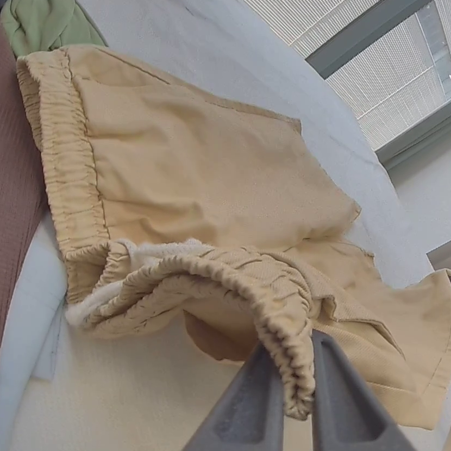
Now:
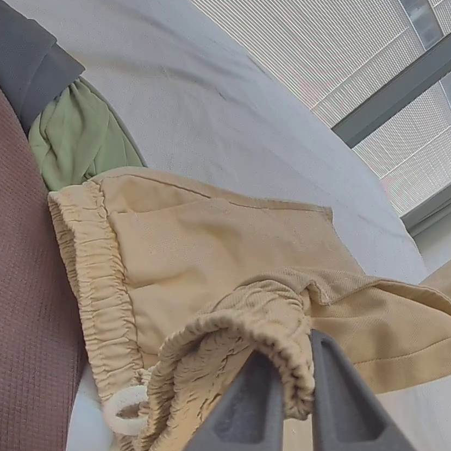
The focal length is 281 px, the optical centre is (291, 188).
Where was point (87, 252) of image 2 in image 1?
[50, 100]
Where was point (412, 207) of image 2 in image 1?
[384, 142]
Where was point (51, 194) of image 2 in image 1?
[19, 58]
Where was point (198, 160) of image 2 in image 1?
[163, 58]
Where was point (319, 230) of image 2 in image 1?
[287, 136]
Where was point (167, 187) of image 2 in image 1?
[131, 68]
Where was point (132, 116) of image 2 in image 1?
[97, 15]
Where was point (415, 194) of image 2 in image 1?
[388, 129]
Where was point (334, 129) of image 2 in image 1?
[307, 60]
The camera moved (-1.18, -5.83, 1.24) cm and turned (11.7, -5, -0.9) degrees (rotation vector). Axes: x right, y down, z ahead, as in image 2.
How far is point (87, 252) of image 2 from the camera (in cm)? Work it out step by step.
In image 1: (50, 100)
Lens distortion: too large to triangulate
Estimated depth: about 12.7 cm
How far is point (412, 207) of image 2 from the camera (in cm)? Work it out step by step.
In image 1: (384, 142)
Lens distortion: too large to triangulate
Estimated depth: about 210.1 cm
